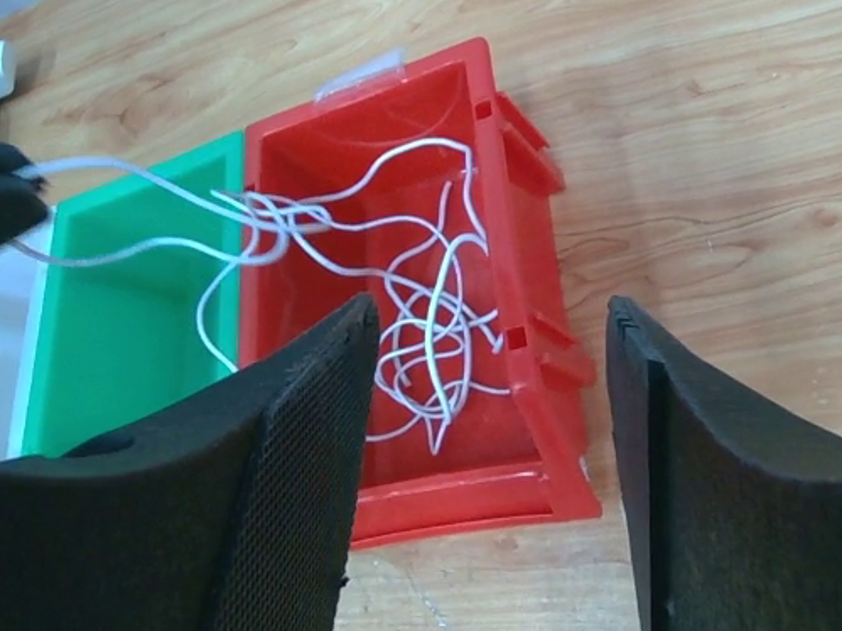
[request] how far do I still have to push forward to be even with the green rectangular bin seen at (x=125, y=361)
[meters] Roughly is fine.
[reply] 0.10 meters
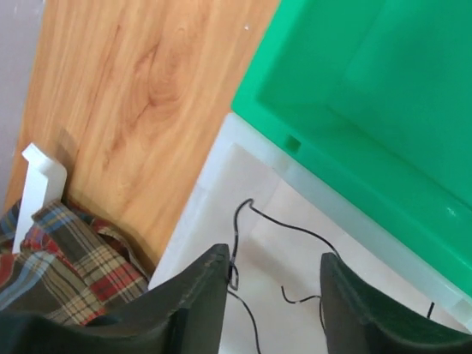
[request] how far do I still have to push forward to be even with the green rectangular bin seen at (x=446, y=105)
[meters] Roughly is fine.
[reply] 0.08 meters
